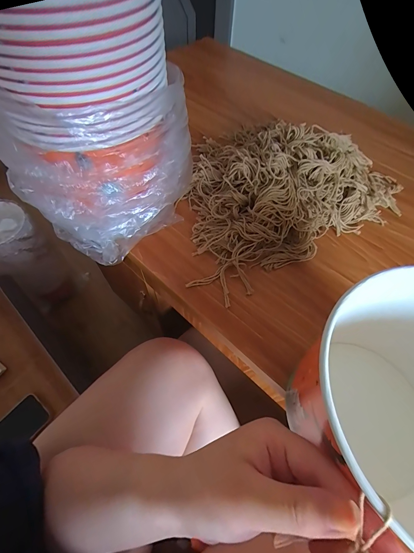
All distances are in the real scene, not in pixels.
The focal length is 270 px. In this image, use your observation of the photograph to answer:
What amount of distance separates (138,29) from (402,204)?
0.398 meters

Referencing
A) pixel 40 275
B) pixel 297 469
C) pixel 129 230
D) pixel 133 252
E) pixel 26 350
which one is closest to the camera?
pixel 297 469

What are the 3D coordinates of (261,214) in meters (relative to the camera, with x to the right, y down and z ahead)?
(0.064, -0.072, 0.313)

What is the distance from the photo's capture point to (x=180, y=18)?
2.367 ft

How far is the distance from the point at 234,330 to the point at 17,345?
0.548 m

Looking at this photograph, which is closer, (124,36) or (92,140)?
(124,36)

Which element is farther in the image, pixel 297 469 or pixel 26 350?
pixel 26 350

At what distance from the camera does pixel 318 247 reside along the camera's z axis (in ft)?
1.152

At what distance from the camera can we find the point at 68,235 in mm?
326

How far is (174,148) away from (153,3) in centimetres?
10.7

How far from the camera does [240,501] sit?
14.9cm

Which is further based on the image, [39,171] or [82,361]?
[82,361]

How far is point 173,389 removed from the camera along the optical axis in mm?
370

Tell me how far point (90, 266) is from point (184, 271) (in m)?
0.910

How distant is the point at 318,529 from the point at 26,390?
61.4 cm

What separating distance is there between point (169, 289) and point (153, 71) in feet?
0.711

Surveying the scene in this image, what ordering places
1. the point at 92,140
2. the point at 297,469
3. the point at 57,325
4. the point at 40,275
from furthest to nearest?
1. the point at 57,325
2. the point at 40,275
3. the point at 92,140
4. the point at 297,469

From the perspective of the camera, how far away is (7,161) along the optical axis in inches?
10.96

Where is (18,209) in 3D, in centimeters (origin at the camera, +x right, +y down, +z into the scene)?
(-56.0, -19.8, 79.3)

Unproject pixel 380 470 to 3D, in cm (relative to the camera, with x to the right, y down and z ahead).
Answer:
(16.1, 17.9, 24.8)

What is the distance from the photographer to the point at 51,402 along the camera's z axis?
0.542m

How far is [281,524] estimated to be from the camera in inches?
5.42

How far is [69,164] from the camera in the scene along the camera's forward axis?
0.237 meters
